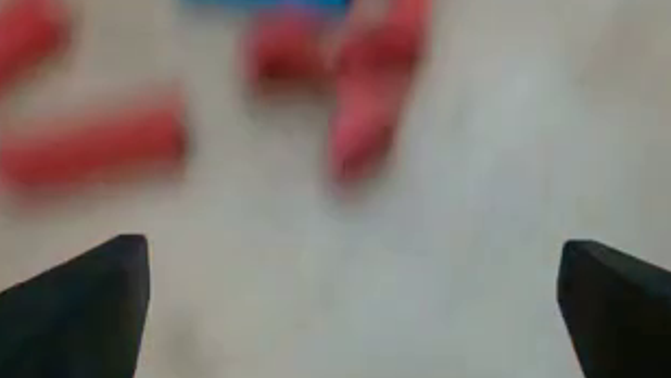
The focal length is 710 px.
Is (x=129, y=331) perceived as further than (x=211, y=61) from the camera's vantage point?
No

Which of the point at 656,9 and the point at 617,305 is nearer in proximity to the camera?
the point at 617,305

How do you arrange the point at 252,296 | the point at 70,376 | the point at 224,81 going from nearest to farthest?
the point at 70,376
the point at 252,296
the point at 224,81

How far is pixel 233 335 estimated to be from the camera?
0.837 ft

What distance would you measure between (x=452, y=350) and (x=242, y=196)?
3.76 inches

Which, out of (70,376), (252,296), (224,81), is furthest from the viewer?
(224,81)

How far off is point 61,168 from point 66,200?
17 millimetres

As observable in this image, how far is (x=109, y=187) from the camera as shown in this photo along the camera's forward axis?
0.278 m

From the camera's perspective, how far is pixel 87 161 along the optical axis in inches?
10.50

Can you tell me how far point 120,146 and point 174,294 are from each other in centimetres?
6.0

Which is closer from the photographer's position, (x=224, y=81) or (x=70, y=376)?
(x=70, y=376)

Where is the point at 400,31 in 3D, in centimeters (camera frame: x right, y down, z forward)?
(2.3, -5.8, 25.6)

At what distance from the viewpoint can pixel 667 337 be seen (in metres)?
0.084

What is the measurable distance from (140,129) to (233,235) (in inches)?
2.19

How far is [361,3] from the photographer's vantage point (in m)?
0.289

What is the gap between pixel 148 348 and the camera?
25.6cm

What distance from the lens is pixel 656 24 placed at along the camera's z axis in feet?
0.917

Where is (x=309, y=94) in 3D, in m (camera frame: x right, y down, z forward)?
(-0.011, -0.038, 0.279)

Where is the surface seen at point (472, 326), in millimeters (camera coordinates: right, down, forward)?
(47, 47, 249)

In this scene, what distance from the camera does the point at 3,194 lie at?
282mm

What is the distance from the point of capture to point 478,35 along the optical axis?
28.5cm

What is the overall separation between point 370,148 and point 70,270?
0.183m

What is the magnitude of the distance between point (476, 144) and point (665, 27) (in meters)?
0.090
